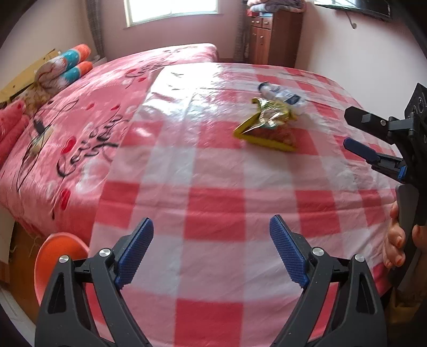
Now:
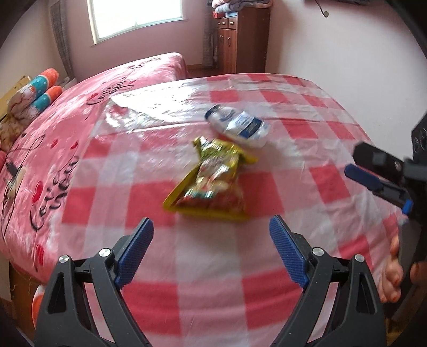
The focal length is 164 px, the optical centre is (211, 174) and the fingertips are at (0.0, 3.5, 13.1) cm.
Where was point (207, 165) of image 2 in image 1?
[267, 112]
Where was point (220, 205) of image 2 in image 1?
[278, 137]
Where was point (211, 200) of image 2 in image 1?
[272, 130]
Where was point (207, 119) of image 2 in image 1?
[259, 90]
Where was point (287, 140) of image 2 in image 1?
[317, 115]
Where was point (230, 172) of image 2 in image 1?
[284, 116]
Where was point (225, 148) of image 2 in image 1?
[279, 104]
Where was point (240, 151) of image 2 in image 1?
[289, 108]
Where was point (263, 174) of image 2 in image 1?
[301, 130]
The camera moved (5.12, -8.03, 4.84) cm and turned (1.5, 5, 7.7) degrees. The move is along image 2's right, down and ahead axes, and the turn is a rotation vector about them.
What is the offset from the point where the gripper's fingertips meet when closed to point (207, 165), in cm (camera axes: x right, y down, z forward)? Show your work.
Match in image 1: (267, 112)
Lens distortion: too large to triangulate
Depth by eye: about 16.4 cm
Right of the camera = (x - centre x) * depth / focal length = (207 - 211) * 16.4 / 164 = -0.4 cm
Down from the camera = (y - centre y) * depth / focal length = (165 - 174) * 16.4 / 164 = -0.9 cm
From the fingertips = (right, down, depth) - fingertips = (-0.4, -0.9, 16.4) - (0.0, 3.5, 13.1) = (-0.4, -4.4, 3.3) cm
Is that point where the fingertips would close? no
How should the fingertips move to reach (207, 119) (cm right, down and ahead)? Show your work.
Match in image 1: (259, 90)
Lens distortion: too large to triangulate
Depth by eye: about 22.9 cm
Right of the camera: about -0.5 cm
Down from the camera: about -8.0 cm
From the fingertips = (right, down, depth) - fingertips = (-0.5, -8.0, 22.9) - (0.0, 3.5, 13.1) = (-0.5, -11.5, 9.8) cm
Is that point where the fingertips would close? no
